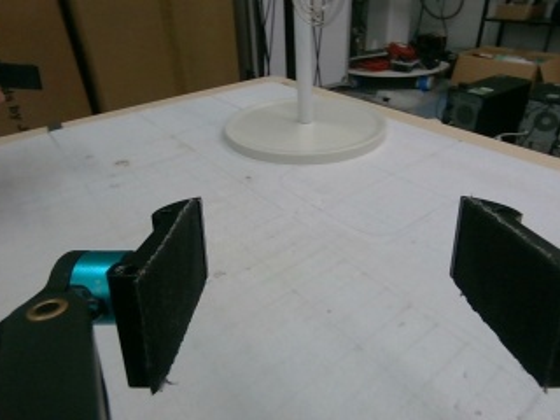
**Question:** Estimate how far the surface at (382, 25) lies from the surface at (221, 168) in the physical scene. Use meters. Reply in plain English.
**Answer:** Roughly 2.92 metres in a straight line.

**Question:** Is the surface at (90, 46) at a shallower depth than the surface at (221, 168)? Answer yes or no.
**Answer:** No.

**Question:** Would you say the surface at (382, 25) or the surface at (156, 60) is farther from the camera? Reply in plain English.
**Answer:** The surface at (382, 25) is the farther one.

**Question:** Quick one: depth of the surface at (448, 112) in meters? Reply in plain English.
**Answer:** Around 1.65 metres.

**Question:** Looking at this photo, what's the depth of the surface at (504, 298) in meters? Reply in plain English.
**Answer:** Looks like 0.08 metres.

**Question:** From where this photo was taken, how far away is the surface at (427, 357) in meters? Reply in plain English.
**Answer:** It's 0.21 metres away.

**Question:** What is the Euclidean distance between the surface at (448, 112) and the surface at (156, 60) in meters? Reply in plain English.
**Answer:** ~1.39 metres

